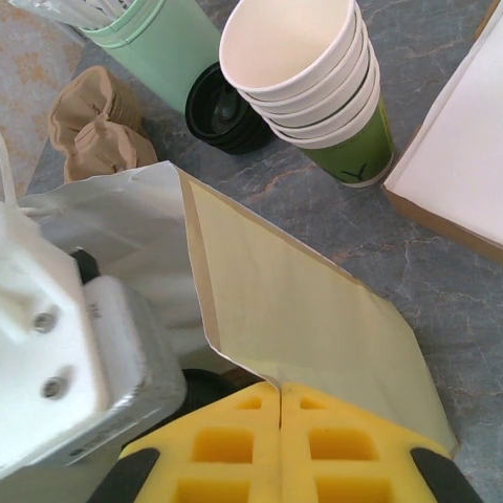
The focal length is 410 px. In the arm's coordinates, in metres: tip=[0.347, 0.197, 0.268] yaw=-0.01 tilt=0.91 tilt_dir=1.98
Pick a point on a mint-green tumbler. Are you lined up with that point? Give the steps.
Mint-green tumbler: pixel (166, 41)
Spot straight below the gripper: (436, 398)
Error right in the image ≈ -0.197 m
Error up in the image ≈ 0.329 m
Image right, in the arm's axes = (cos(yaw), sin(yaw)) = (cos(-0.01), sin(-0.01)) = (1.000, -0.010)
Image up, in the arm's axes = (-sin(yaw), cos(yaw)) = (0.010, 1.000)
Move = error right × image right + error up × image up = -0.197 × (1.000, -0.010) + 0.329 × (0.010, 1.000) = (-0.194, 0.331) m
Goal = tip + move = (0.347, 0.197) + (-0.194, 0.331) = (0.153, 0.528) m
Distance to move = √((-0.194)² + 0.331²) = 0.384 m
Lined up (within 0.02 m)? 0.384 ≥ 0.02, so no
